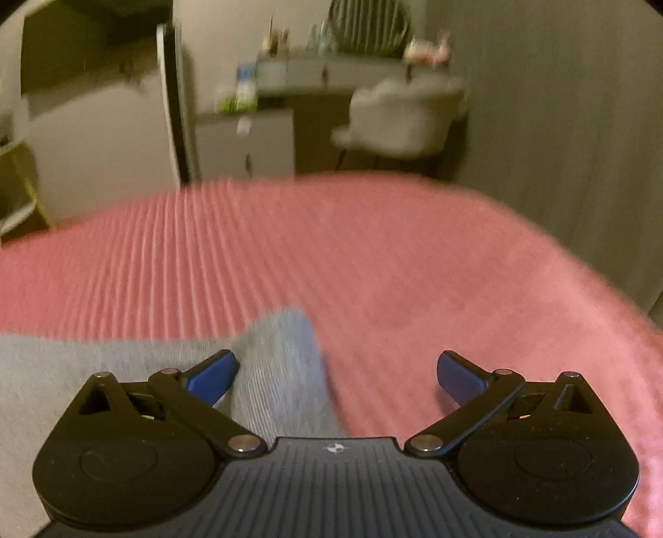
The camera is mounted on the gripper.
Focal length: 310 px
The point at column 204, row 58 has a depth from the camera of 44.8 inches.
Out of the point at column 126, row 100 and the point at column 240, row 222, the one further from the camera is the point at column 126, row 100.
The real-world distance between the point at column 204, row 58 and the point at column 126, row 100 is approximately 20.6 inches.
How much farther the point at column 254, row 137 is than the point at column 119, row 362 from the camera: 38.5 inches.
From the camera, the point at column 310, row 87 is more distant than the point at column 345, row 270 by 32.4 inches.
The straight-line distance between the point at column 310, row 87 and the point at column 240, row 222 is 41.8 inches.
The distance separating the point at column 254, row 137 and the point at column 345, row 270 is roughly 43.7 inches.
